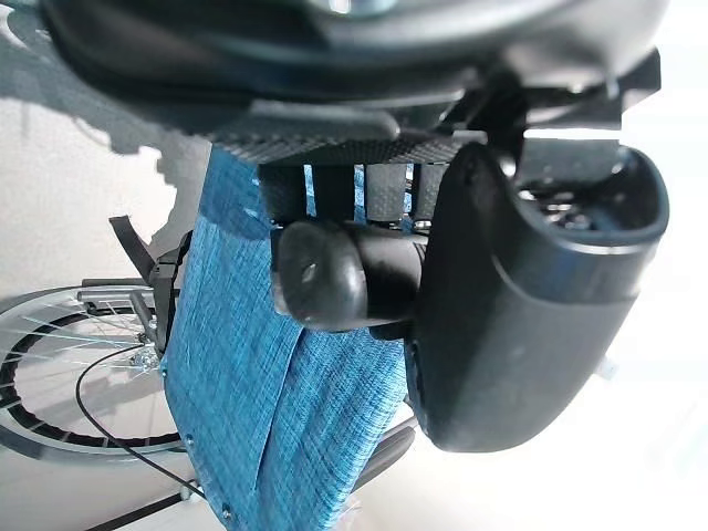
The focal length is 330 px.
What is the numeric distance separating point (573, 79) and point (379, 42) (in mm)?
30

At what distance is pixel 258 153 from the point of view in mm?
79

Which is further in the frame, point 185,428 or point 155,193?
point 155,193

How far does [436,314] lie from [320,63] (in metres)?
0.052

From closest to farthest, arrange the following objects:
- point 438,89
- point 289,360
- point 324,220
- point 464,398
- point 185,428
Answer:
point 438,89 → point 464,398 → point 324,220 → point 289,360 → point 185,428

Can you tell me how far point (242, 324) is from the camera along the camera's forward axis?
0.320 m

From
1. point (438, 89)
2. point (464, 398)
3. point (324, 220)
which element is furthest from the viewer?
point (324, 220)

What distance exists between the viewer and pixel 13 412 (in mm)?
677

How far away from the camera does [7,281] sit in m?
0.599

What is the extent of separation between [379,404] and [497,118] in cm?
19.6

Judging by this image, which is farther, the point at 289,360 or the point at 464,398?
the point at 289,360

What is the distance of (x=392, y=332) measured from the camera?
4.44 inches

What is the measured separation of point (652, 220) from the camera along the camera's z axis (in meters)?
0.055

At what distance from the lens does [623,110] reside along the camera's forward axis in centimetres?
5.3

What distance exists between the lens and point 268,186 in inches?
4.99

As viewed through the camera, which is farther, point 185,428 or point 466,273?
point 185,428

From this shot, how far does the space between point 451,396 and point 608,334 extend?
1.29 inches

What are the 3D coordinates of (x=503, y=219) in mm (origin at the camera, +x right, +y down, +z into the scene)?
(21, -9, 52)

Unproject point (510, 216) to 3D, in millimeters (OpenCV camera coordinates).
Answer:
(21, -9, 51)

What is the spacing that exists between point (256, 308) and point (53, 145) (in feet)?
1.833

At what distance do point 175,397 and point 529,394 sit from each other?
554 mm

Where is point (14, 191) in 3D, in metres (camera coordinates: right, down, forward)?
(-0.596, -0.143, 0.554)

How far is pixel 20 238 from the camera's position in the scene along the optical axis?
0.587 meters
